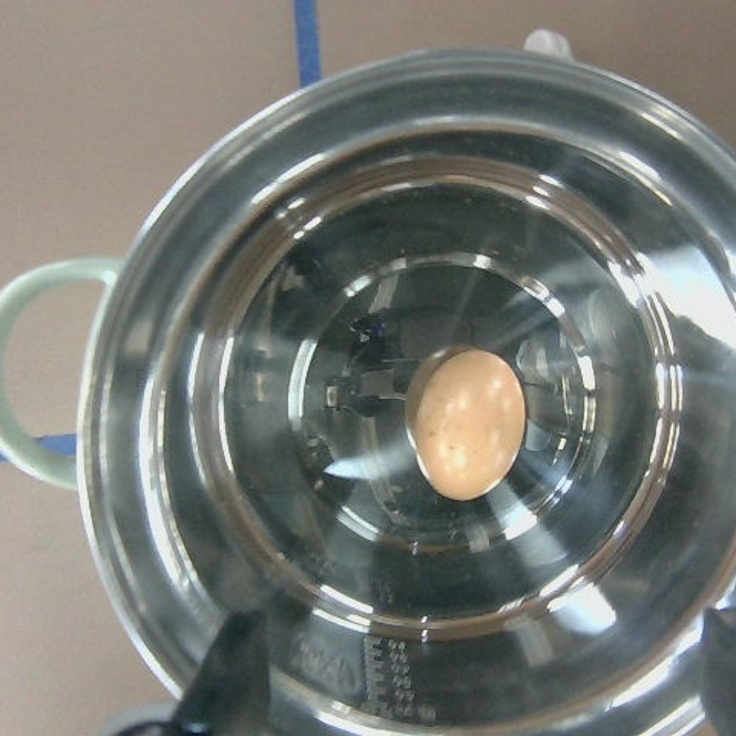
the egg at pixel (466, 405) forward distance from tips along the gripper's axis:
12.6 centimetres
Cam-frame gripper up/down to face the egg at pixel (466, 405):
up
